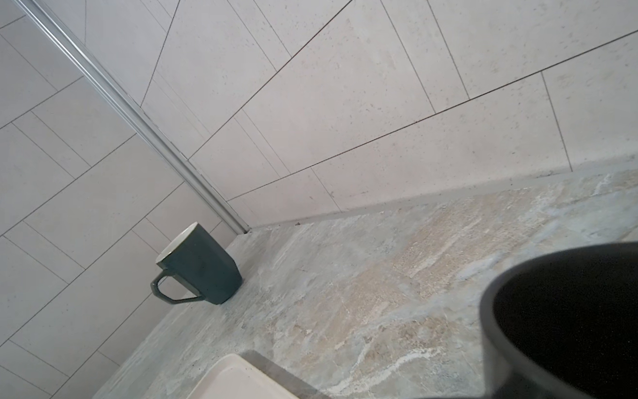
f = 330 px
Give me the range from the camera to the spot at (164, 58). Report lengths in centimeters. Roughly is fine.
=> Somewhere near 59 cm.
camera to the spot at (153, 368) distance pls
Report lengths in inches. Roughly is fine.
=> It's 21 in away.
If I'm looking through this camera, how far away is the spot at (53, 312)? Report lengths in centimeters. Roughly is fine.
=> About 67 cm from the camera.
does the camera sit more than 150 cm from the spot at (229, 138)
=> No.
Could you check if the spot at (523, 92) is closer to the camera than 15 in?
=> Yes.
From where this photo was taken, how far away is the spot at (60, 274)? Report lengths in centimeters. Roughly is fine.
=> Around 69 cm.
